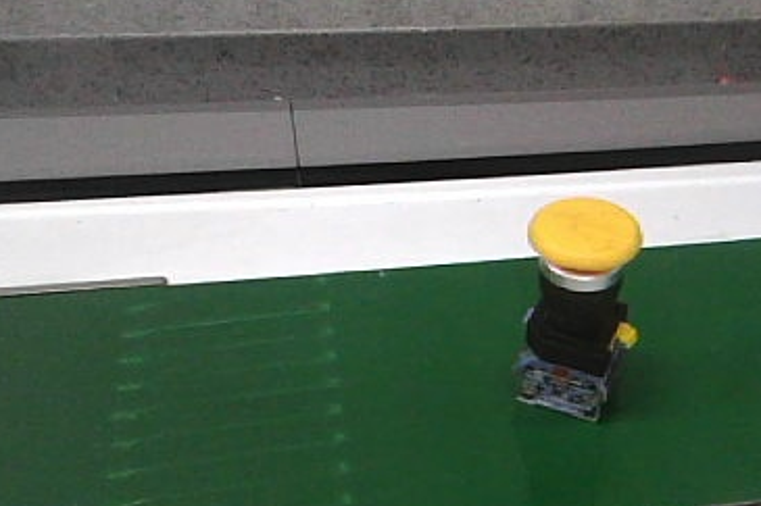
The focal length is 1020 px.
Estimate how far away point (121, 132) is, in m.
0.566
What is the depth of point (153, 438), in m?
0.359
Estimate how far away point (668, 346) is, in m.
0.405
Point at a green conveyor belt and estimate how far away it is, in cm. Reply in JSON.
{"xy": [132, 432], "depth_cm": 36.0}
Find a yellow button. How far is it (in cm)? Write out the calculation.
Position in the image: (578, 234)
Edges: (530, 236), (641, 236)
Apparent span = 641 − 530 = 111 px
Physical span ≈ 3.5 cm
Depth = focal length × physical span / apparent span = 1020 × 3.5 / 111 = 32.2 cm
